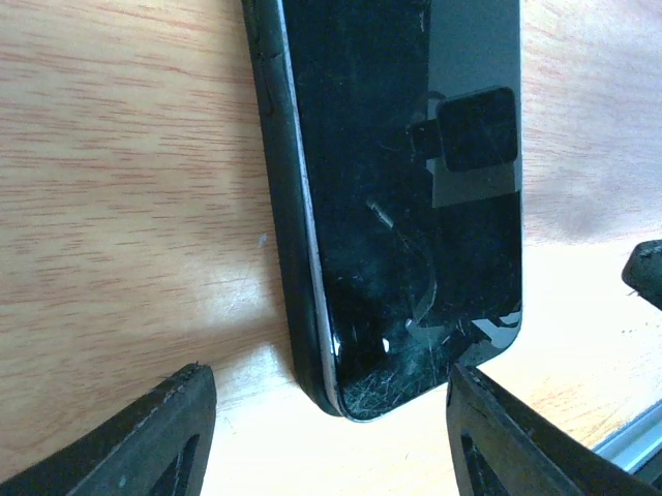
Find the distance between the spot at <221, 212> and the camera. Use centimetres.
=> I'd estimate 9.3 centimetres.
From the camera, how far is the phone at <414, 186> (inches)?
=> I'd estimate 4.1 inches.
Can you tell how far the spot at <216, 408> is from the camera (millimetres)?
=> It's roughly 101 millimetres from the lens.
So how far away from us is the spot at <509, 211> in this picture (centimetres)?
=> Close to 12.6 centimetres.
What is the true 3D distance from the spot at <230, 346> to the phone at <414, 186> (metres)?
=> The distance is about 0.062 metres.
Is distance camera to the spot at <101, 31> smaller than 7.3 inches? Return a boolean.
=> True
